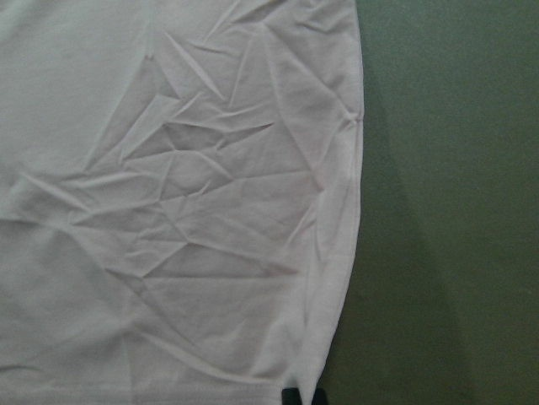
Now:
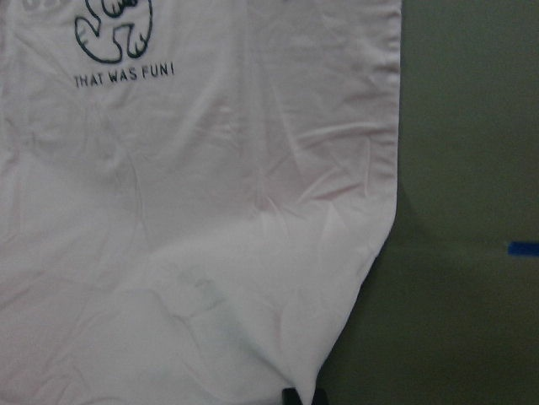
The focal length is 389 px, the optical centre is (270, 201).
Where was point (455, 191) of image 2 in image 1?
[515, 334]
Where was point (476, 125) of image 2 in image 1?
[529, 229]
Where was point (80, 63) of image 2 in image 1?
out of view
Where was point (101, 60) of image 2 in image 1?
out of view
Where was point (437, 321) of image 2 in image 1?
out of view
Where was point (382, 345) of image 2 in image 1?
out of view
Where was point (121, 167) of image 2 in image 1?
out of view
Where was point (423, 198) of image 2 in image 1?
[466, 348]
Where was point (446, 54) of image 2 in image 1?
[469, 131]
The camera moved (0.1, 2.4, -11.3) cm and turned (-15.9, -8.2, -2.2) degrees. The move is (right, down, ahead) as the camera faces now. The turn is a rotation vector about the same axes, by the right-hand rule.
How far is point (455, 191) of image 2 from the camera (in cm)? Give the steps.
In image 1: (515, 334)
Lens distortion: small
Corrected for the turn = (515, 334) rotated by (15.9, 8.2, 2.2) degrees = (579, 239)
Parallax in x = 579 − 455 = 124 px
Pixels from centre = 579 − 270 = 309 px
Depth = (focal length × move right − pixels from centre × move ahead) / parallax = (389 × 0.1 − 309 × (-11.3)) / 124 = (38.9 − (-3491.7)) / 124 = 3530.6 / 124 = 28.5 cm
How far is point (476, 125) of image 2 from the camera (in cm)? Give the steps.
In image 1: (529, 229)
Lens distortion: small
Corrected for the turn = (529, 229) rotated by (15.9, 8.2, 2.2) degrees = (625, 129)
Parallax in x = 625 − 476 = 149 px
Pixels from centre = 625 − 270 = 355 px
Depth = (focal length × move right − pixels from centre × move ahead) / parallax = (389 × 0.1 − 355 × (-11.3)) / 149 = (38.9 − (-4011.5)) / 149 = 4050.4 / 149 = 27.2 cm
